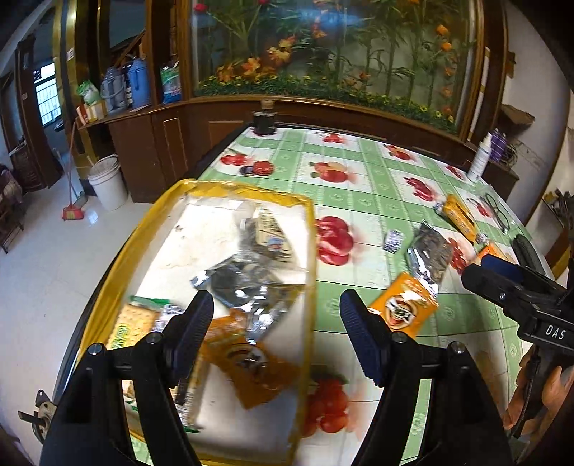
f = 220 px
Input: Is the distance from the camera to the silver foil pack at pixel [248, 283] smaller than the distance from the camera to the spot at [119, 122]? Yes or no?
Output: yes
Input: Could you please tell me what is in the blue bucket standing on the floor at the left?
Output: The bucket on the floor at the left is actually white rather than blue, and I can't see what is in it.
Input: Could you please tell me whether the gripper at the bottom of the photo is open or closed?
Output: The gripper is open, with a clear gap between its two black fingers.
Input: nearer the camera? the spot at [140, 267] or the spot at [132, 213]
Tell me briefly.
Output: the spot at [140, 267]
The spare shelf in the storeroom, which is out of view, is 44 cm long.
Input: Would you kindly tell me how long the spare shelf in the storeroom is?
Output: The spare shelf in the storeroom is 44 cm long.
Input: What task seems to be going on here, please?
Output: It looks like small packs are being picked up and sorted between the table and a shallow box.
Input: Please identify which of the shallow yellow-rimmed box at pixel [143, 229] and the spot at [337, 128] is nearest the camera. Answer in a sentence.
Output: That's the shallow yellow-rimmed box at pixel [143, 229].
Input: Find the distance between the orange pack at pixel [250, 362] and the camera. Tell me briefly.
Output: Maybe 15 centimeters.
